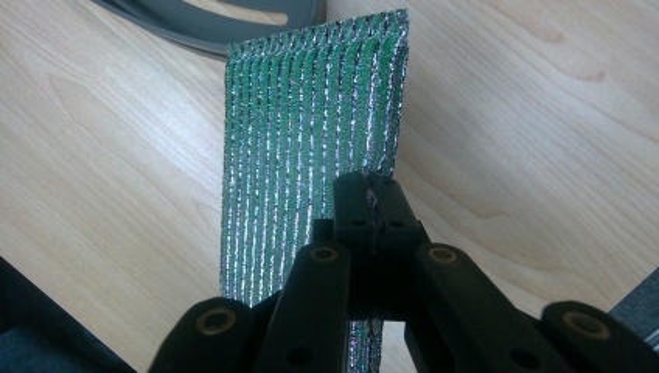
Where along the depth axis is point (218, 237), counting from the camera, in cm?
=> 22.6 cm from the camera.
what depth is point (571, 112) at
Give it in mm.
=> Its depth is about 201 mm.
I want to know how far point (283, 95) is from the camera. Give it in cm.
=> The depth is 13.3 cm.
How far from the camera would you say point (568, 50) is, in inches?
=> 7.8 in or so.
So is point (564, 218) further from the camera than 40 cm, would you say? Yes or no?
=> no
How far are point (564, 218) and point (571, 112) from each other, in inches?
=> Straight line: 2.5 in.
